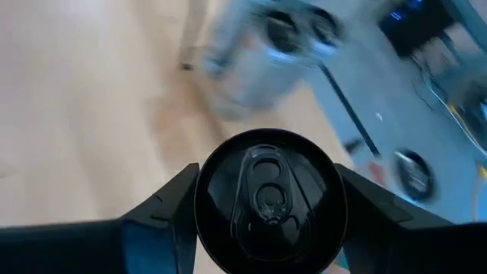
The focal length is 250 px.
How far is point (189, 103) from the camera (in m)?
0.404
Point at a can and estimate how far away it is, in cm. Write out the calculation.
Location: (262, 75)
Opposite edges: (248, 108), (290, 16)
Size in the image = sqrt((290 - 248)^2 + (108 - 16)^2) = 101 px
Physical size ≈ 13.6 cm
Depth = focal length * physical size / size in the image = 250 * 13.6 / 101 = 33.7 cm
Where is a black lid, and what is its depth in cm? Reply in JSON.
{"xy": [271, 204], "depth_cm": 8.5}
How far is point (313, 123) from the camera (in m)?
0.434
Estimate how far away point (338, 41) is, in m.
0.297
